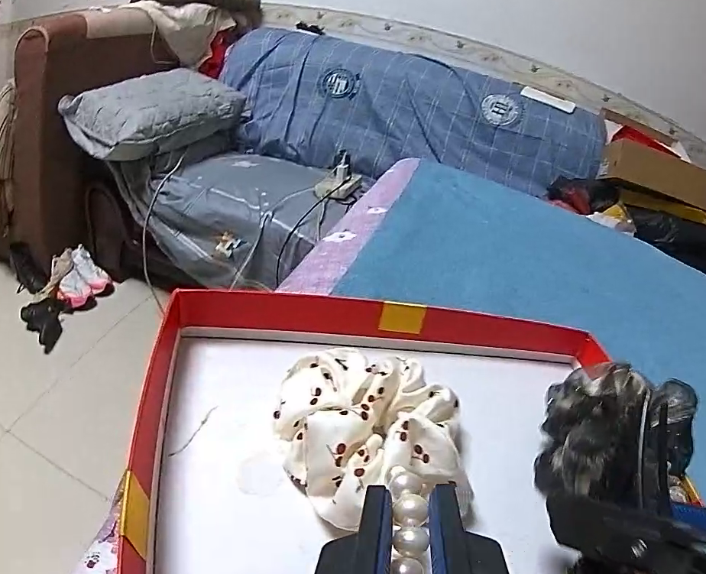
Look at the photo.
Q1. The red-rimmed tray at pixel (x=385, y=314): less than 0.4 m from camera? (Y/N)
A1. Y

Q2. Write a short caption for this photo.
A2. Gripper reaching over hair scrunchies in a living room

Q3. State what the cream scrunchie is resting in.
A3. The cream scrunchie is in a shallow box with a red rim and a white inside.

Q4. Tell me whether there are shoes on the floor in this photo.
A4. Yes, there are.

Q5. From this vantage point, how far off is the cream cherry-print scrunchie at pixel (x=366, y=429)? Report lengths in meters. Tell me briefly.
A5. The depth is 0.162 m.

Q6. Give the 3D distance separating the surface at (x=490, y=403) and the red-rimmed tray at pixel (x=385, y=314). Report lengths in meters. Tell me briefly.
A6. Looks like 0.076 m.

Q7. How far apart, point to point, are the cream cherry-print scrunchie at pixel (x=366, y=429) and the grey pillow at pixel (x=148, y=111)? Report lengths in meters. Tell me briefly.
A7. About 1.395 m.

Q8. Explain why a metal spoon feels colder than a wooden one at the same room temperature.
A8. Metal conducts heat away from your hand faster than wood does, so it feels colder.

